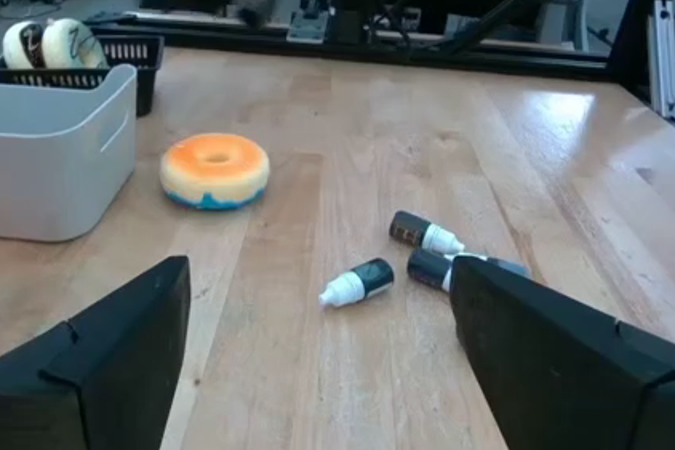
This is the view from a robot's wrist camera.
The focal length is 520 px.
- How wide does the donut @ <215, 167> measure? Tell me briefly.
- The donut @ <215, 167> is approximately 8.0 cm in width.
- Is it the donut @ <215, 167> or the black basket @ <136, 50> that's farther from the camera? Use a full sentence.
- Depth comparison of the donut @ <215, 167> and the black basket @ <136, 50>: the farther is the black basket.
